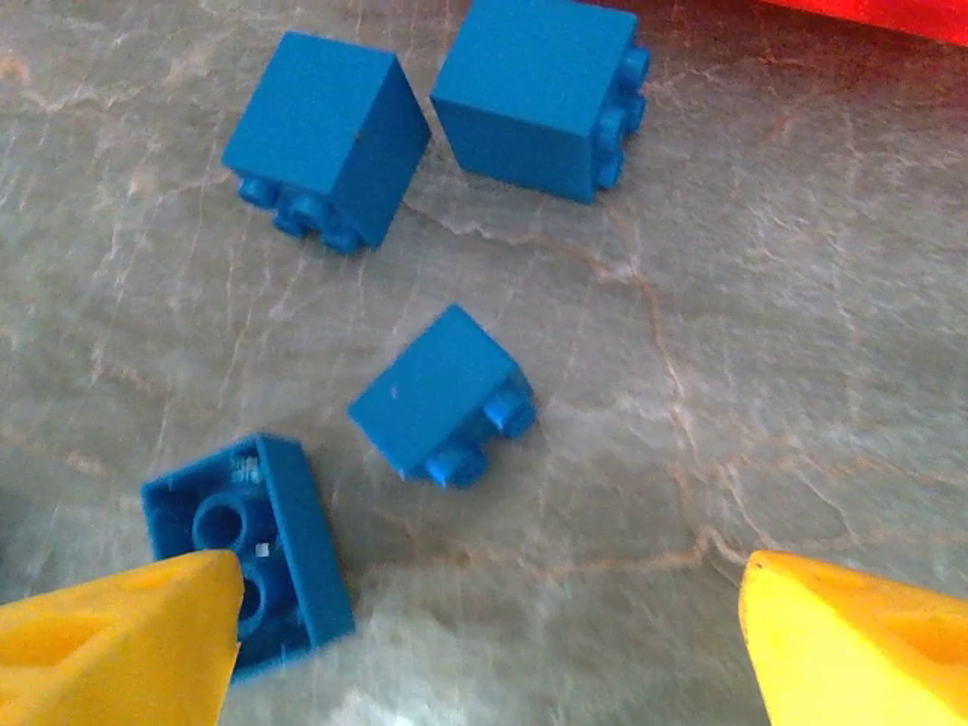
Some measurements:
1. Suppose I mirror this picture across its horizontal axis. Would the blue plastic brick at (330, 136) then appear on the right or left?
Left.
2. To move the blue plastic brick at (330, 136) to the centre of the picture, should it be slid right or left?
Right.
